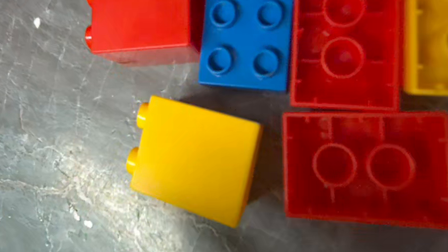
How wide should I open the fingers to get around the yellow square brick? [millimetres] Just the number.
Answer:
39
